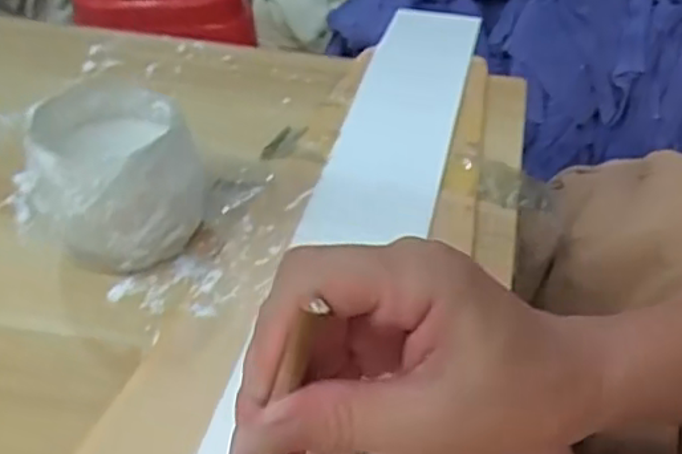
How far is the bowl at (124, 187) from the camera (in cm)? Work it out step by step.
Opposite edges: (112, 79), (112, 273)
True span ≈ 10.8 cm
Apparent span = 273 - 79 = 194 px
Focal length ≈ 750 px
Depth = focal length × true span / apparent span = 750 × 10.8 / 194 = 41.8 cm
